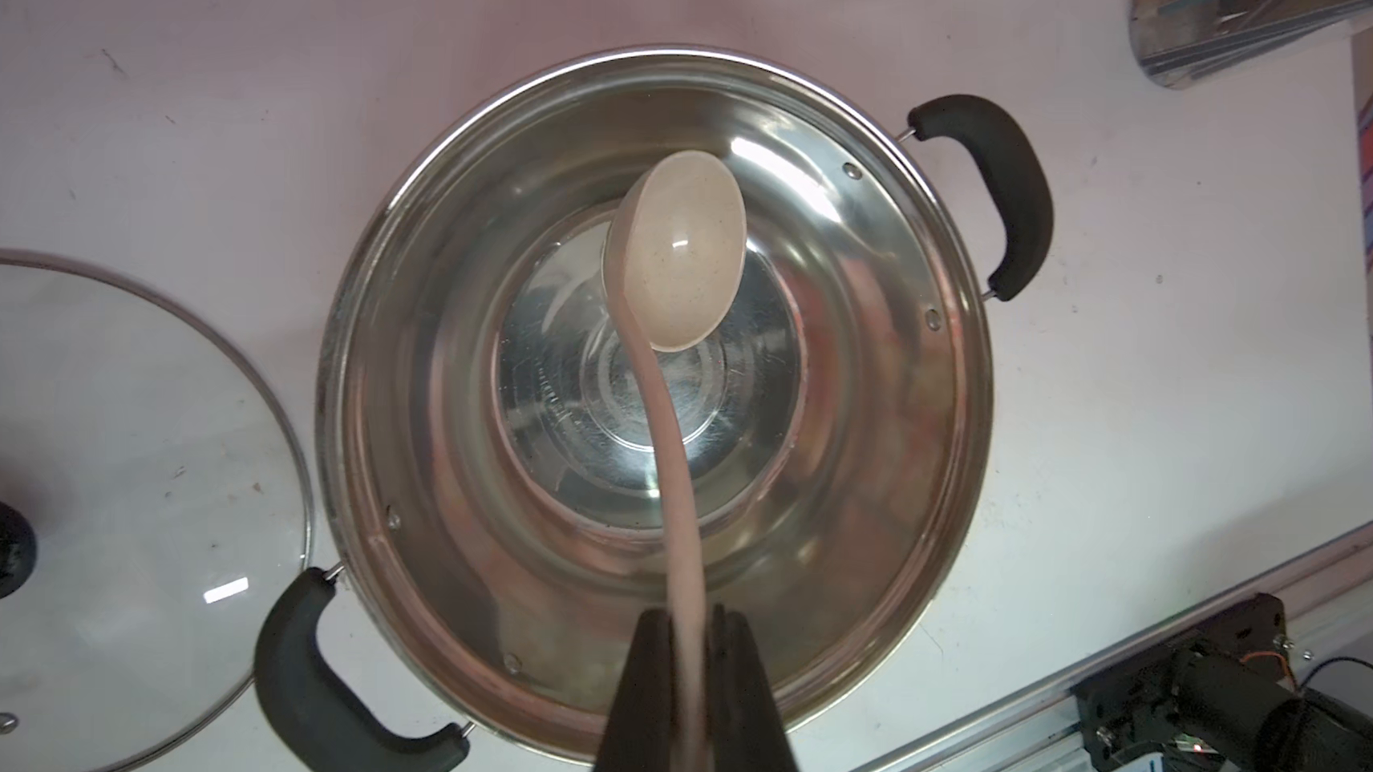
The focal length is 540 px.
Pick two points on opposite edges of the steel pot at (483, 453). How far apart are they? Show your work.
Physical span ≈ 26.7 cm
Edges: (320, 374), (971, 515)
Apparent span = sqrt((971 - 320)^2 + (515 - 374)^2) = 666 px
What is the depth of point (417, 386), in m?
0.226
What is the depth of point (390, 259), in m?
0.190
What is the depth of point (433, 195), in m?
0.191
